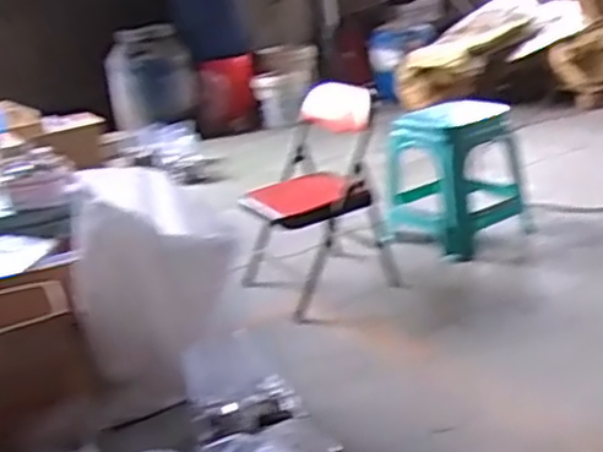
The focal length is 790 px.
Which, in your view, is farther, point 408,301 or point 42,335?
point 408,301

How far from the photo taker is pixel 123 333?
1.706m

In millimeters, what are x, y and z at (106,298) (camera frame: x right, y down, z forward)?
(-406, 151, 1702)

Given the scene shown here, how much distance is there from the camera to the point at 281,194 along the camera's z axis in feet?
7.046

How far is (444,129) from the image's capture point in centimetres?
229.3

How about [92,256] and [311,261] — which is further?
[311,261]

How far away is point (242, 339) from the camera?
161.7cm

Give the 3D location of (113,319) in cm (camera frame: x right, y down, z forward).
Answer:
(-39.3, 19.5, 171.1)

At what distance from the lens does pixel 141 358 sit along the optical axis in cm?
171.1

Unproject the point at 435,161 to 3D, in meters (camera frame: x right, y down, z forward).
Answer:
(0.398, -0.193, 2.313)

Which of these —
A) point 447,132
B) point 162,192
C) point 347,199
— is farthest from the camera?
point 447,132

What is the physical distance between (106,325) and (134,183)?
320 millimetres

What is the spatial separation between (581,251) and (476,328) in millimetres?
627

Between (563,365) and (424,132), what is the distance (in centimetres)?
85.5

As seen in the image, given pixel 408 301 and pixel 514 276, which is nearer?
pixel 408 301

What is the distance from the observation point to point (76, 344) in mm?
1758

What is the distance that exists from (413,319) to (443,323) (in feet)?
0.258

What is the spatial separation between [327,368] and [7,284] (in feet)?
2.476

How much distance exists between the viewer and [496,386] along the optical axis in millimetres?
1804

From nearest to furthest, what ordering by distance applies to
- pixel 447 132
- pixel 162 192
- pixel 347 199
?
1. pixel 162 192
2. pixel 347 199
3. pixel 447 132

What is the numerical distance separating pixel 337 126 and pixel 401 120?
35.2 centimetres

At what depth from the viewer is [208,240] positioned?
1.624 metres

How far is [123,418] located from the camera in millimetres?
1655
